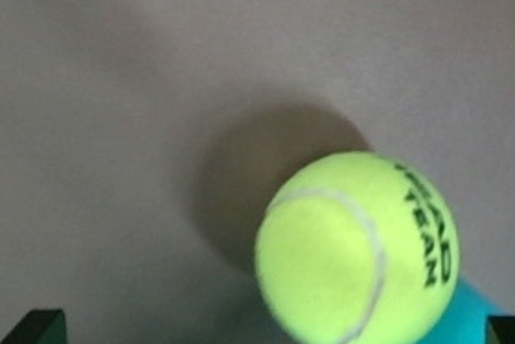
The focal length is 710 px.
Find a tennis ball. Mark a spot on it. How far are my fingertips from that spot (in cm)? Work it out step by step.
Where the fingertips would meet: at (281, 330), depth ≈ 16.4 cm
Tennis ball: at (357, 241), depth ≈ 21.5 cm
Ahead = object depth - fingertip depth = 21.5 - 16.4 = 5.1 cm
Right of the fingertips ≈ 2.0 cm
Down from the fingertips ≈ -0.8 cm
Distance = √(ahead² + right² + down²) = √(5.1² + 2.0² + (-0.8)²) = 5.5 cm
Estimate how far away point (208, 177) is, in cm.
25.3
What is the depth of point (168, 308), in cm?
26.0
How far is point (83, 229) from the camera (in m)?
0.24
